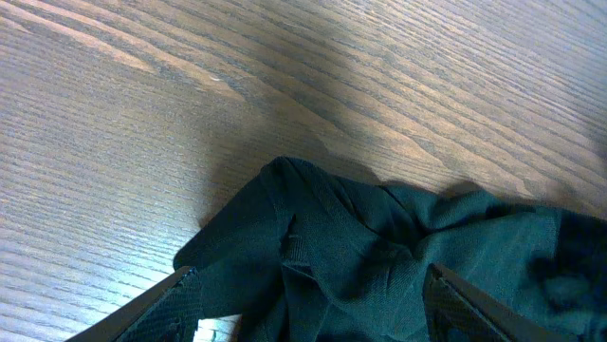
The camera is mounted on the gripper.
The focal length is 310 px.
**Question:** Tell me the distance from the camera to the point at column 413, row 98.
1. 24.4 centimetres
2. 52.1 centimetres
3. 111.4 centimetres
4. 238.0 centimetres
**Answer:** 1.

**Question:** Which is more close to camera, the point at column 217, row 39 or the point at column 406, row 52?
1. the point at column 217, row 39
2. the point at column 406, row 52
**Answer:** 1.

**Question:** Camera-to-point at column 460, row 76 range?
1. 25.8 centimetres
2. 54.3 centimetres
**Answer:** 1.

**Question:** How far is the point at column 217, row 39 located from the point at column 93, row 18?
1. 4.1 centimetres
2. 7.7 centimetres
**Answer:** 2.

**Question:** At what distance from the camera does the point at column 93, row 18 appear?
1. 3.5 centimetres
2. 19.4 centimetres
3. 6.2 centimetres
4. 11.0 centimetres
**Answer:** 2.

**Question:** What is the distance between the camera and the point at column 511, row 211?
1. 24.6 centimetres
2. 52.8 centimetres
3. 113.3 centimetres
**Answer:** 1.

